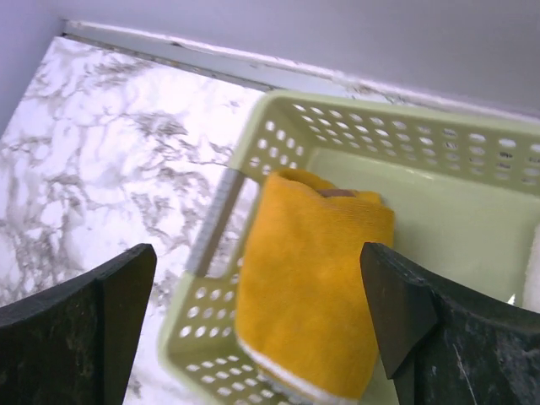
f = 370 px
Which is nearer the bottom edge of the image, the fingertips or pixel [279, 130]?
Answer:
the fingertips
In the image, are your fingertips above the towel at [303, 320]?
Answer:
yes
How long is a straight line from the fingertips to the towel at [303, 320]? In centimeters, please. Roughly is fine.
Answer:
12 centimeters
